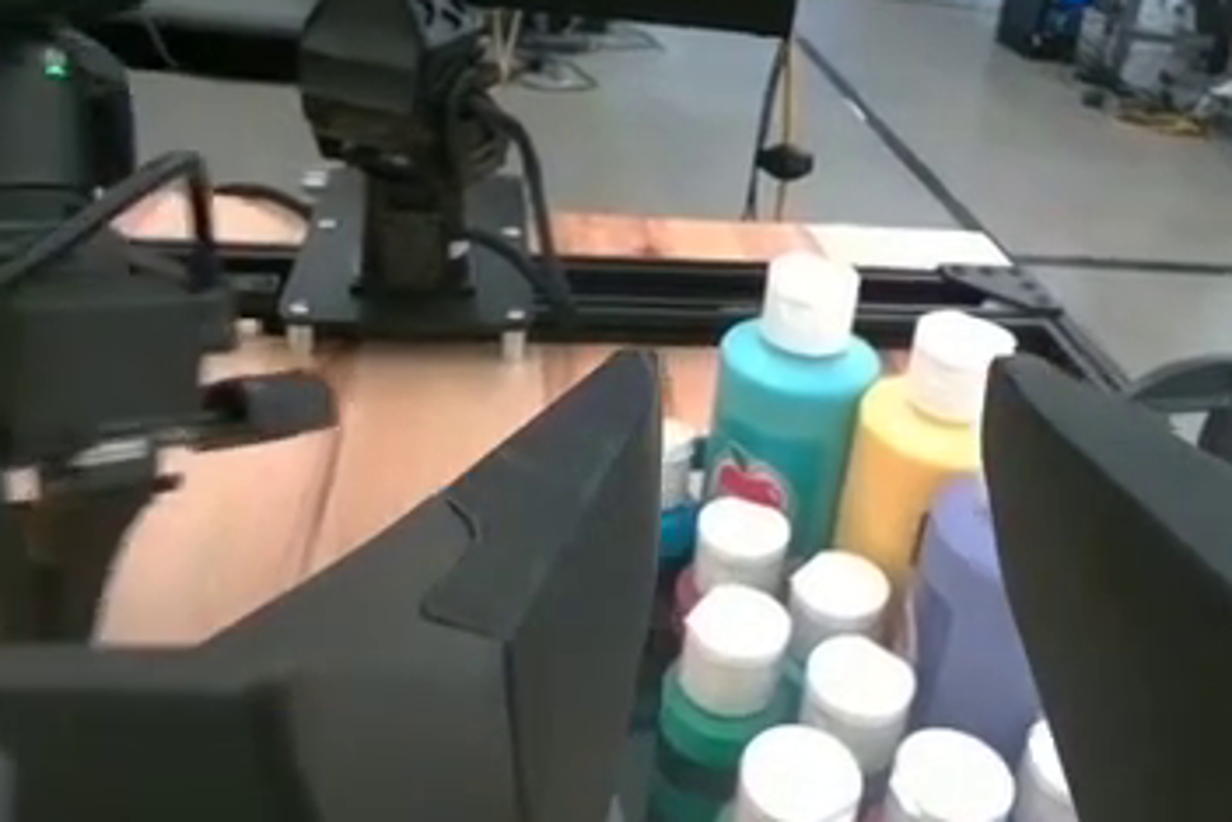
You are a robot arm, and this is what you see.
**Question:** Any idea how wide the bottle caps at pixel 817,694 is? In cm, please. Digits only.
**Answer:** 2.7

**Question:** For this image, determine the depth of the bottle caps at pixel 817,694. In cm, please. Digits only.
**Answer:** 27.5

